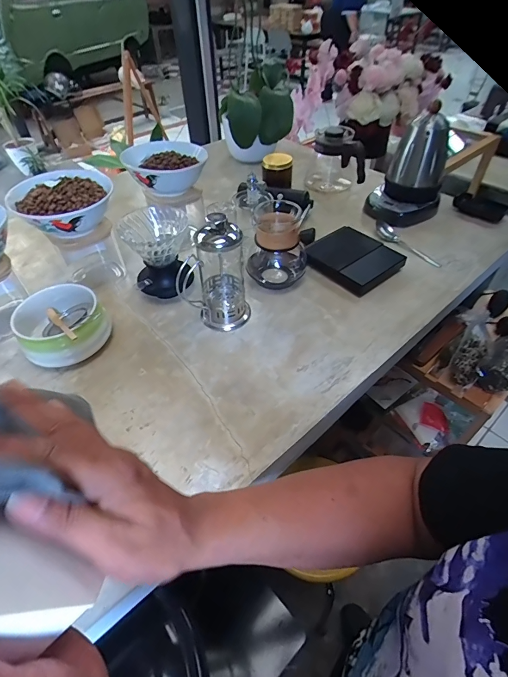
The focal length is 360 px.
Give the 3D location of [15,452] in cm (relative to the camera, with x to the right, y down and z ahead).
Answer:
(-13.1, 6.2, 20.0)

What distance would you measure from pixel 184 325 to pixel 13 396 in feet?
1.201

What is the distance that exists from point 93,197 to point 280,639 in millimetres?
1380

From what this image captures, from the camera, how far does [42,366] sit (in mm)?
538

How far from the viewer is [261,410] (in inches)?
19.18

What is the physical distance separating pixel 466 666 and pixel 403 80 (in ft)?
4.790

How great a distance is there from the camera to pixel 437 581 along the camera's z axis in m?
0.291

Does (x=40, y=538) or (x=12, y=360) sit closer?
(x=40, y=538)

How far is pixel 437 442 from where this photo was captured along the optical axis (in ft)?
2.742

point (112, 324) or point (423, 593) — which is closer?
point (423, 593)

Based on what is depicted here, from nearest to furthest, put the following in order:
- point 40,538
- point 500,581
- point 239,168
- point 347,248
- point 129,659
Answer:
point 40,538 < point 500,581 < point 129,659 < point 347,248 < point 239,168

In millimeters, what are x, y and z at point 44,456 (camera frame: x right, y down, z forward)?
(-120, 68, 208)

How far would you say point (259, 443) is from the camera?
45.7 cm

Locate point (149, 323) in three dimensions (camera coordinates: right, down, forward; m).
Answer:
(-0.175, -0.024, 0.609)

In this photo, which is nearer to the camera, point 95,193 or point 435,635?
point 435,635

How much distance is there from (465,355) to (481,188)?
4.144 feet

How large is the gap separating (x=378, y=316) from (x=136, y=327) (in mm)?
403

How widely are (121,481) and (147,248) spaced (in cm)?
40.8

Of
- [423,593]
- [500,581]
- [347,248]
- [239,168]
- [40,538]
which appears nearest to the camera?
[40,538]

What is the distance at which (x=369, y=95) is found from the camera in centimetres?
111.8

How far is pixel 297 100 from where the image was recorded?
4.042 ft

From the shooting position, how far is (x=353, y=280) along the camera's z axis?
0.641m

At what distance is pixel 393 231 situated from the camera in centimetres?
76.3
